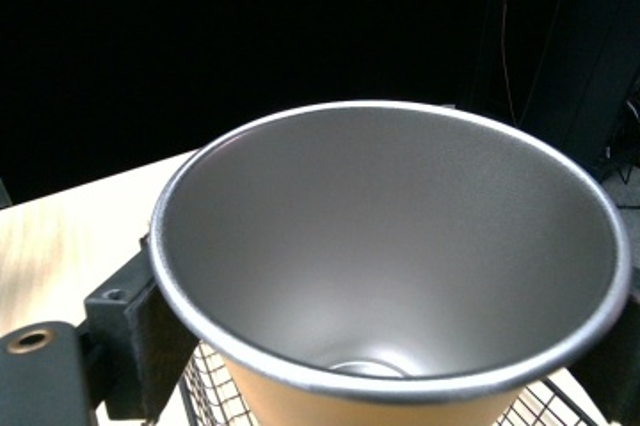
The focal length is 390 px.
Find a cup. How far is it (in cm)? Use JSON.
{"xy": [388, 258], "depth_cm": 12.0}
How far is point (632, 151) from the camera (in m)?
1.439
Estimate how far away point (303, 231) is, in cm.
11.1
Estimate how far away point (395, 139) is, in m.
0.103
